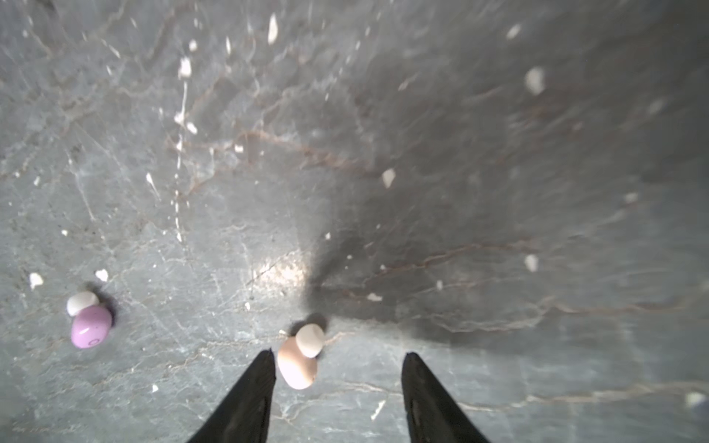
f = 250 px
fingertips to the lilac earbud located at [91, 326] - 13.4 cm
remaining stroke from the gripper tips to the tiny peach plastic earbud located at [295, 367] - 0.8 cm
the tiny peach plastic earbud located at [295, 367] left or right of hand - left
